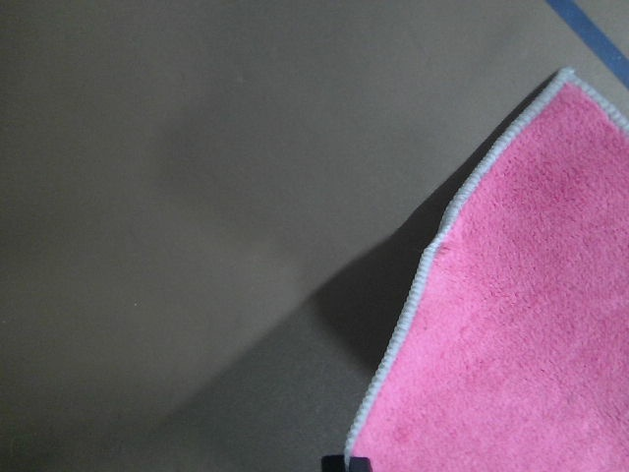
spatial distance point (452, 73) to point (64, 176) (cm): 19.3
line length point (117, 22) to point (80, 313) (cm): 14.1
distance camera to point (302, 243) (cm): 22.7
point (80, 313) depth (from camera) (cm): 22.7
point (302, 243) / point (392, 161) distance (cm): 6.0
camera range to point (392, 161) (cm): 22.3
